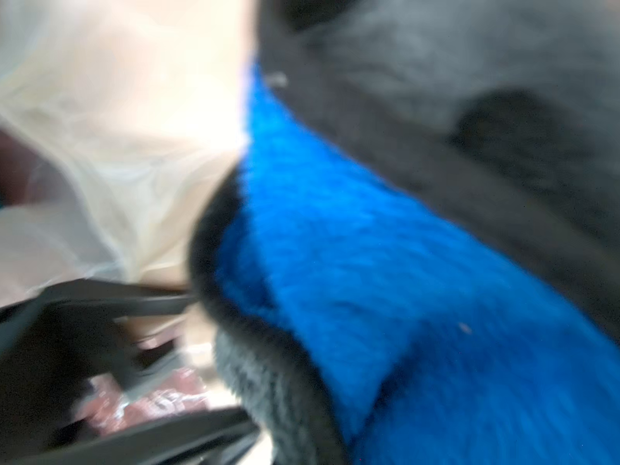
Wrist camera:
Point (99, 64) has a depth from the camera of 13.9 cm.
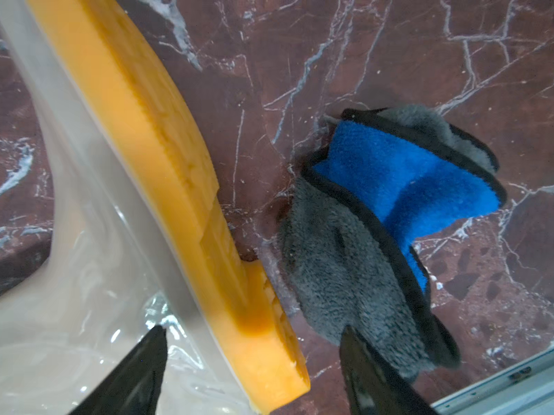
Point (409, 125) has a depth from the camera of 14.3 cm.
